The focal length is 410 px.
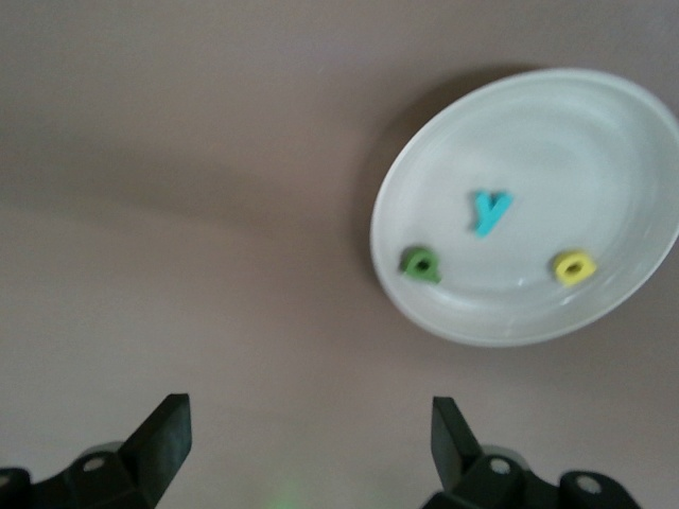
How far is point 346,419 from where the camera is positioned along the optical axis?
0.404 m

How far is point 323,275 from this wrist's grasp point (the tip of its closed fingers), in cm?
16.3

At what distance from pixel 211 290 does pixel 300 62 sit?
0.188 metres

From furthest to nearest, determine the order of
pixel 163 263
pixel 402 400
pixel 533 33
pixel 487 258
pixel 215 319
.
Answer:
1. pixel 402 400
2. pixel 215 319
3. pixel 163 263
4. pixel 487 258
5. pixel 533 33

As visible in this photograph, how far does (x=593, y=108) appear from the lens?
0.237 meters

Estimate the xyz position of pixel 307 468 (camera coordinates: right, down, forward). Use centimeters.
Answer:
(-3.9, 23.3, 44.9)

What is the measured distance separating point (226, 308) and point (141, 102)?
16.7cm

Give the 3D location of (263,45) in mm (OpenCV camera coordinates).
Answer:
(-46, -124, 239)

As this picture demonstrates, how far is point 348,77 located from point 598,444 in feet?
1.368

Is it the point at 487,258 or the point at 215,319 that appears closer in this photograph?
the point at 487,258

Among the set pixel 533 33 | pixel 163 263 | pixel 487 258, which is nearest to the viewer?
pixel 533 33

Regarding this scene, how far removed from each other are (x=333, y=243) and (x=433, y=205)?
0.077m

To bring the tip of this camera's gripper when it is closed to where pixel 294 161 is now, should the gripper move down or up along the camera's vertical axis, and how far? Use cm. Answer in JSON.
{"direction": "up", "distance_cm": 12.3}

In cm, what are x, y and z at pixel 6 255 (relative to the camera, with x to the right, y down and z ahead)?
(-26.8, -0.1, 32.5)

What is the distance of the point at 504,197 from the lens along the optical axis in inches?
10.70

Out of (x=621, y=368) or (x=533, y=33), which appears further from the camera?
(x=621, y=368)

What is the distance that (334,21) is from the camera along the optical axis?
0.231m

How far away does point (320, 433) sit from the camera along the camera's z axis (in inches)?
16.42

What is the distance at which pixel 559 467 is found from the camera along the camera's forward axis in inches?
16.68

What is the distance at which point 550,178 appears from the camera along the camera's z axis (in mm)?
268

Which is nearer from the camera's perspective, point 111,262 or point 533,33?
point 533,33

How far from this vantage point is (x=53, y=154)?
0.279 meters

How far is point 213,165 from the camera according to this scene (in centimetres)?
27.9

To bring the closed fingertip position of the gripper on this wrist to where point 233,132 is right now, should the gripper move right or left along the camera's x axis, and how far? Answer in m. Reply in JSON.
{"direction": "left", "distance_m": 0.060}

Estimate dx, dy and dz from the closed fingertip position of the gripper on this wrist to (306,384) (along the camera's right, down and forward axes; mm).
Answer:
(-23, 60, 219)

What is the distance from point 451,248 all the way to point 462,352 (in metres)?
0.107

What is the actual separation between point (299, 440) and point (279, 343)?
0.134 metres
